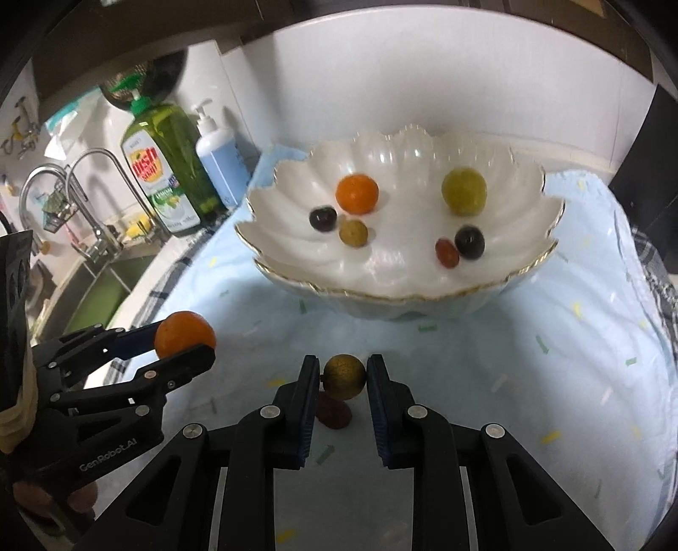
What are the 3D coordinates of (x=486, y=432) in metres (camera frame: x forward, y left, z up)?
(0.062, -0.044, -0.043)

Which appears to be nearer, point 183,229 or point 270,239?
point 270,239

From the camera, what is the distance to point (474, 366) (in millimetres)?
152

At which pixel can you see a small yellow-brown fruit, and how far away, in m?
[343, 376], 0.114 m

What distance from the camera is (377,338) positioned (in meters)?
0.184

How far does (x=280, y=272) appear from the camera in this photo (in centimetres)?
16.3

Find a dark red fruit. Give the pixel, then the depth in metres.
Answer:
(334, 412), 0.146 metres

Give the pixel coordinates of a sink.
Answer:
(97, 291)

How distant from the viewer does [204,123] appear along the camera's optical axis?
271 mm

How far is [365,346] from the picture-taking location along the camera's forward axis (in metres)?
0.181

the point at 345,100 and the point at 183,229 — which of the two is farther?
the point at 183,229

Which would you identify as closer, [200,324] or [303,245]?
[200,324]

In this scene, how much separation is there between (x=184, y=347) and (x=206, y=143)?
29.8cm

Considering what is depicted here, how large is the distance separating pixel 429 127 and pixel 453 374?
310 mm

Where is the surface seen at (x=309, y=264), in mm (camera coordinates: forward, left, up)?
(227, 29, 24)

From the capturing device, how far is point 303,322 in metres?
0.207

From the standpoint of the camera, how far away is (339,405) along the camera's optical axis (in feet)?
0.487

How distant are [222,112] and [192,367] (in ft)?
1.247

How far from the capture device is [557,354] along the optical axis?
13.6cm

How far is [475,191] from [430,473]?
0.781 feet
